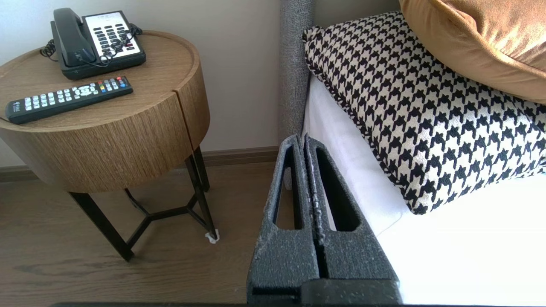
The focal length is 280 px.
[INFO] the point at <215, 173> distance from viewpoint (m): 1.090
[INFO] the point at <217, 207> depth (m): 0.987
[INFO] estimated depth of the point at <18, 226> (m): 0.915
